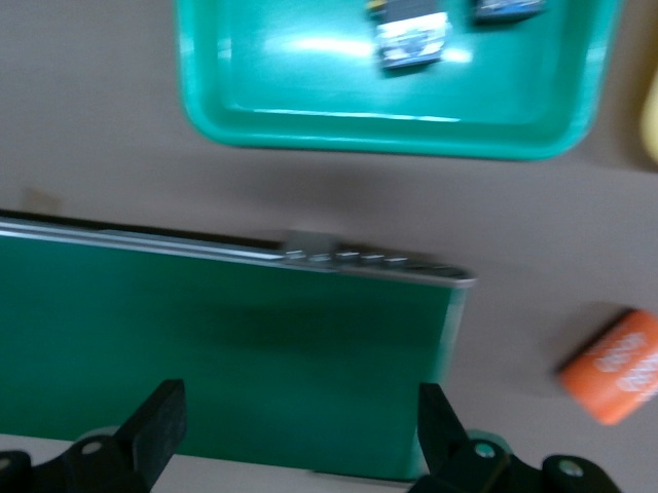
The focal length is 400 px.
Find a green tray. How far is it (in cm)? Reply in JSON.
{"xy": [308, 123], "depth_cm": 26.2}
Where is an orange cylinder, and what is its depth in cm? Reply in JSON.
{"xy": [614, 368], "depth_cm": 28.8}
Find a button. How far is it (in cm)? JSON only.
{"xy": [411, 36], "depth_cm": 22.8}
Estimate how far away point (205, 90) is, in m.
0.252
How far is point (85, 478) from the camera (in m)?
0.094
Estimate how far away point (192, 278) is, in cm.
23.4
